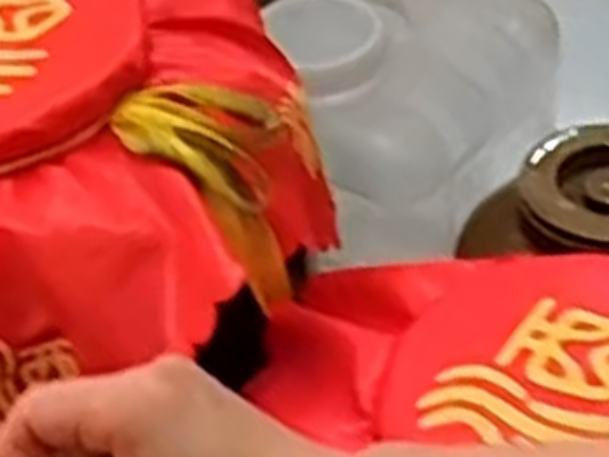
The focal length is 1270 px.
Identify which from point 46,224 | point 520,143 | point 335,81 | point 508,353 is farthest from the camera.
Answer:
point 520,143

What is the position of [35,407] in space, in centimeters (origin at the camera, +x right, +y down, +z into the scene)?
(-7.9, 5.2, 39.0)

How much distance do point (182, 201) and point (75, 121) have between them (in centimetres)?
7.3

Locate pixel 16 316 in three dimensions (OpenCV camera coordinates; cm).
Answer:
(-14.6, 4.4, 67.0)

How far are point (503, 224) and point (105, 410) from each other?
0.499 metres

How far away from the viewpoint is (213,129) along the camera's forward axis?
0.704m

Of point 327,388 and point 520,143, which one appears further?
point 520,143

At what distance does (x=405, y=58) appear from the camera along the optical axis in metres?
0.879

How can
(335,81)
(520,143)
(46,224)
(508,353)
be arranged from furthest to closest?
(520,143) → (335,81) → (46,224) → (508,353)

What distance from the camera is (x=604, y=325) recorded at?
0.605m

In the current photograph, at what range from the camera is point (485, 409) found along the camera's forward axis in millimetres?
576

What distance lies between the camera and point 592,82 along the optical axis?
1.646 metres

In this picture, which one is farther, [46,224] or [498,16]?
[498,16]

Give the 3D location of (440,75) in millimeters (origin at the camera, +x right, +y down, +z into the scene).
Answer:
(95, -107, 880)

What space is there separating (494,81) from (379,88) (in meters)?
0.105

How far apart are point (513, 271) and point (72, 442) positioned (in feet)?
1.125

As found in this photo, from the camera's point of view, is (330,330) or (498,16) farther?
(498,16)

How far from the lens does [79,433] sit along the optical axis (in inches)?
15.21

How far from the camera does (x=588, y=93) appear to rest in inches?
65.85

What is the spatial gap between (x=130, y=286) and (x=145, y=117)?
9.4 centimetres

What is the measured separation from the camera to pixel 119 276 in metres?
0.672

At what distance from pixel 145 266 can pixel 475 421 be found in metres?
0.202

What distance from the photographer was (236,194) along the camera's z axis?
708 millimetres
